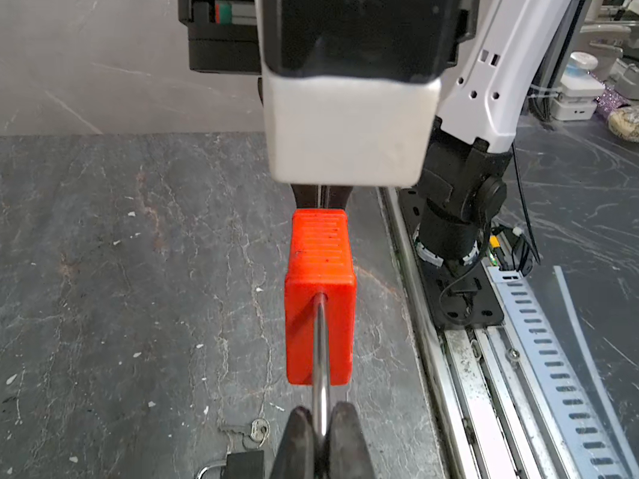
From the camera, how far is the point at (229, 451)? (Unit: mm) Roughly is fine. 332 mm
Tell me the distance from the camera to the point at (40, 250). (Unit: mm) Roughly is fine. 473 mm
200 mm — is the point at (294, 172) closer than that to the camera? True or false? true
